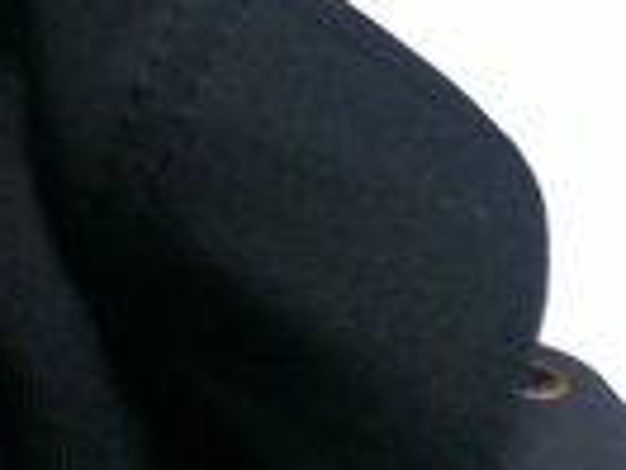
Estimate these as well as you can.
How far apart, point to point, are the black cloth at 16,144 and point 320,253?
a) 65 mm b) 41 mm c) 26 mm
c) 26 mm
What depth does the camera see the black cloth at 16,144 at?
a) 262 mm b) 143 mm c) 43 mm d) 78 mm
d) 78 mm
How far is point 320,253 from where the picture was taken?
a) 72 mm b) 35 mm
a) 72 mm
At what distance from the camera does point 158,401 appear?
a) 79 mm b) 41 mm c) 21 mm
a) 79 mm
Relative to the camera, is point 595,45 farther off than point 272,372?
a) No b) Yes
b) Yes
How far are point 158,401 and point 272,372 from each other? (Unit: millimetres)
12 mm
Checking: how far is point 92,21 from my camera right now?
a) 75 mm b) 37 mm c) 151 mm d) 18 mm
a) 75 mm
What is the depth value of point 471,448?
a) 137 mm b) 70 mm
b) 70 mm
